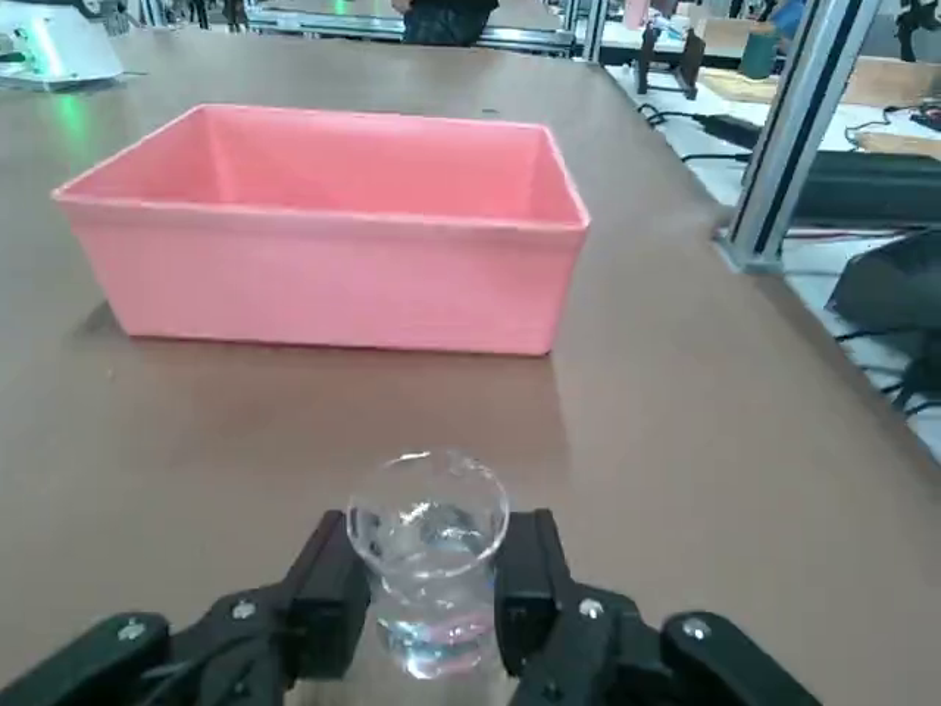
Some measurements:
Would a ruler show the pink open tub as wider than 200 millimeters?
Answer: yes
